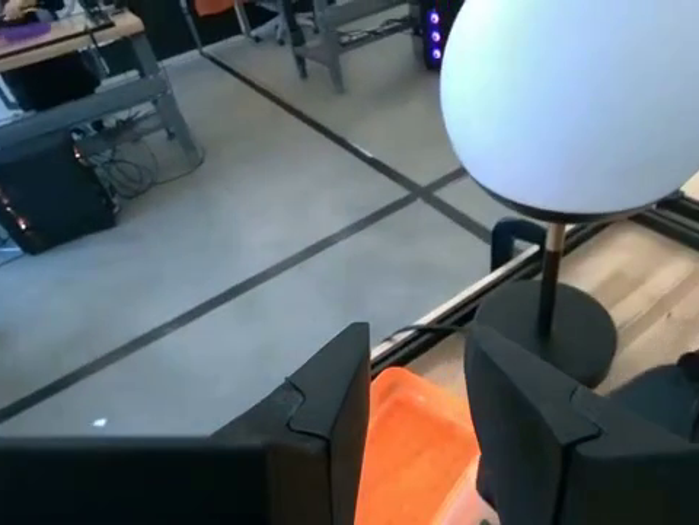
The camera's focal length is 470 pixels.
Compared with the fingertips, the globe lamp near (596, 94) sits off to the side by 116 millimeters to the right.
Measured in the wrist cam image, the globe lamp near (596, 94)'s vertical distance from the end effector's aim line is 57 millimeters up.
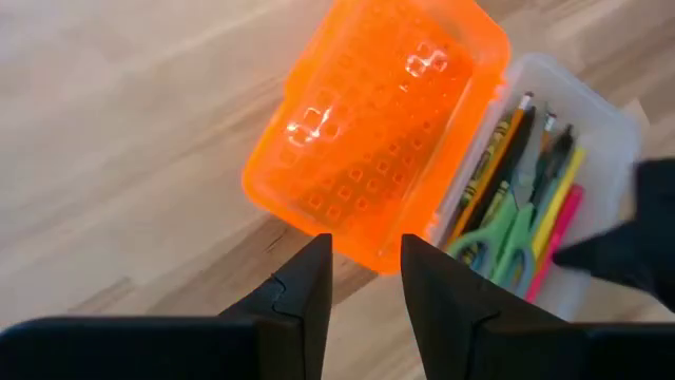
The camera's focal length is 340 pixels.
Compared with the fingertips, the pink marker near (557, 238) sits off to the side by 182 millimeters to the right.
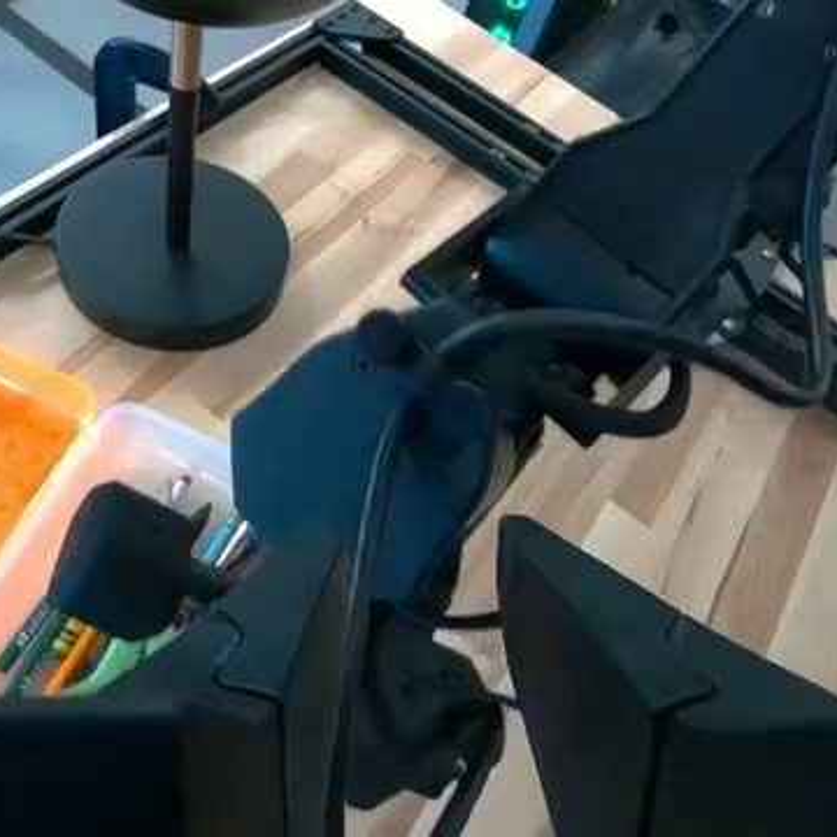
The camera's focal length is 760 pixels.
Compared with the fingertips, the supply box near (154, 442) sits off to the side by 137 millimeters to the left.
